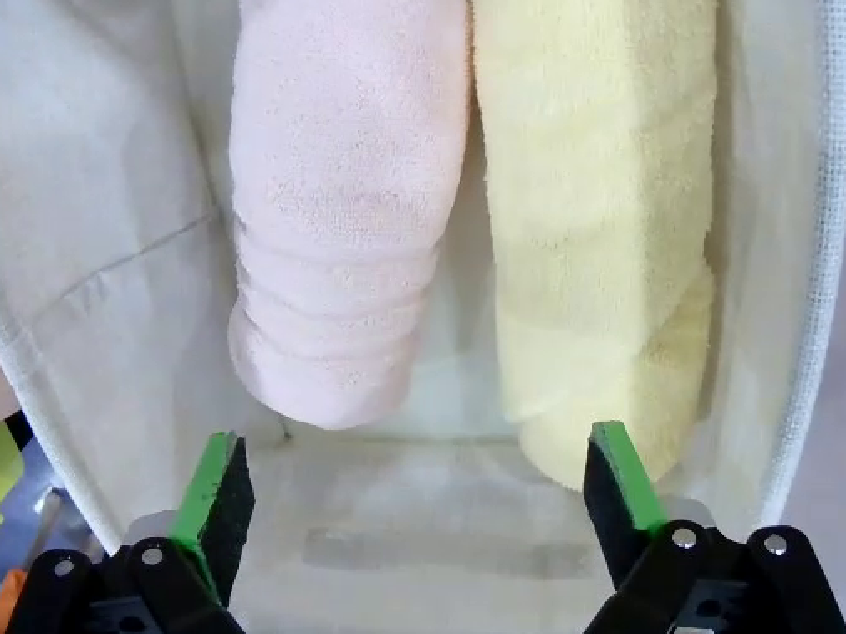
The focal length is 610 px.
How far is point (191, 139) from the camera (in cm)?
24.6
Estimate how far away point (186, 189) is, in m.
0.243
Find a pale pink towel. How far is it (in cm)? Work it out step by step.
Location: (351, 183)
Edges: (229, 142), (463, 147)
Size in the image = sqrt((463 - 229)^2 + (147 - 142)^2) = 234 px
Physical size ≈ 7.5 cm
Distance from the camera = focal length * physical size / size in the image = 610 * 7.5 / 234 = 19.6 cm
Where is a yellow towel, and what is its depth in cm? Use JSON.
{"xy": [594, 183], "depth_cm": 16.5}
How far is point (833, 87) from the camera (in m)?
0.086
